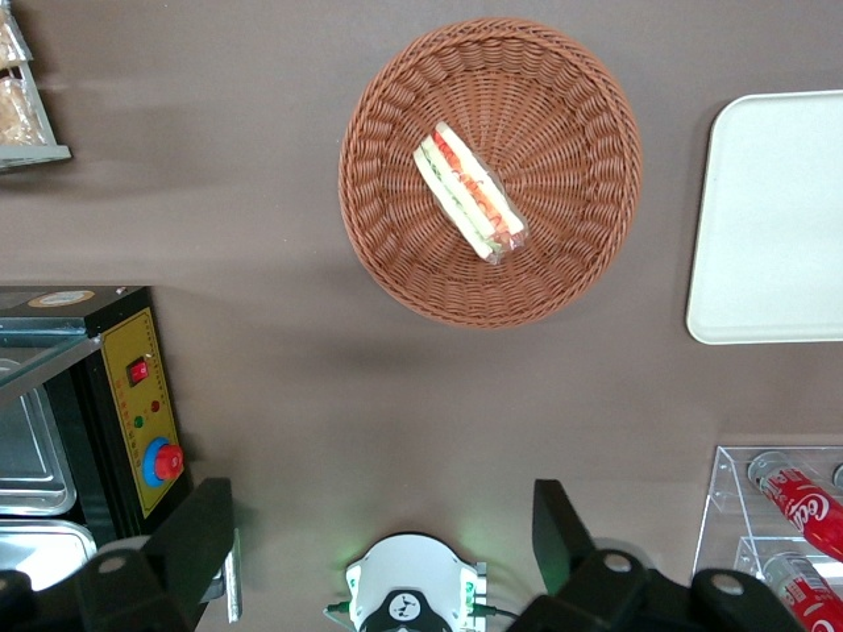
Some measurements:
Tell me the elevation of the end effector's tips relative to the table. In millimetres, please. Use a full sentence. To bring its tips level with the table, the hand must descend 436 mm.
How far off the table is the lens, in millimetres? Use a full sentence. The lens's height over the table is 571 mm.
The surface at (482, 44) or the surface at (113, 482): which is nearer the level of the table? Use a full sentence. Of the surface at (482, 44) and the surface at (113, 482), the surface at (482, 44) is lower.
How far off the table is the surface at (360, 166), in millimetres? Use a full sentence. The surface at (360, 166) is 42 mm above the table.
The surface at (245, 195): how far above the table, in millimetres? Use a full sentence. Measured up from the table, the surface at (245, 195) is at 0 mm.
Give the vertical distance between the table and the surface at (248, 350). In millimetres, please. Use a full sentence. Relative to the table, the height of the surface at (248, 350) is 0 mm.
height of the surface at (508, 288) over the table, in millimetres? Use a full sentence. Relative to the table, the height of the surface at (508, 288) is 20 mm.
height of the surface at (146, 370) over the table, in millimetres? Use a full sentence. Measured up from the table, the surface at (146, 370) is at 44 mm.
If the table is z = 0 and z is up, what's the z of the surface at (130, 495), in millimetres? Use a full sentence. Relative to the table, the height of the surface at (130, 495) is 119 mm.
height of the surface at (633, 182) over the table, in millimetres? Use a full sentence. Relative to the table, the height of the surface at (633, 182) is 55 mm.
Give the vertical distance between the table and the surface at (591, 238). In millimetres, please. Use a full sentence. The surface at (591, 238) is 32 mm above the table.
